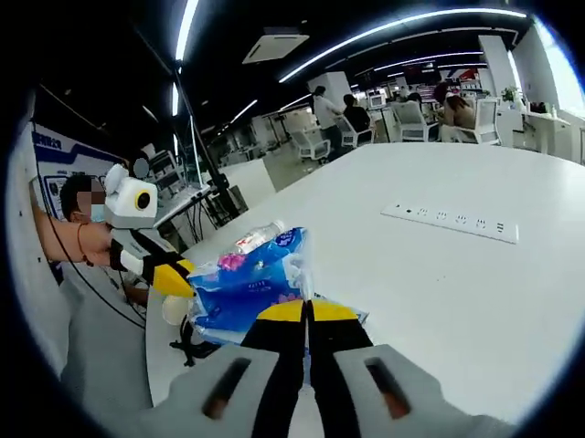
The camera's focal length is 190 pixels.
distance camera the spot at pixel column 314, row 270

About 0.31 m

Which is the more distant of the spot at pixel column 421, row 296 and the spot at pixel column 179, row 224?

The spot at pixel column 179, row 224

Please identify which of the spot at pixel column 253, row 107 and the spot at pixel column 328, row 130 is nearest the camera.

The spot at pixel column 328, row 130

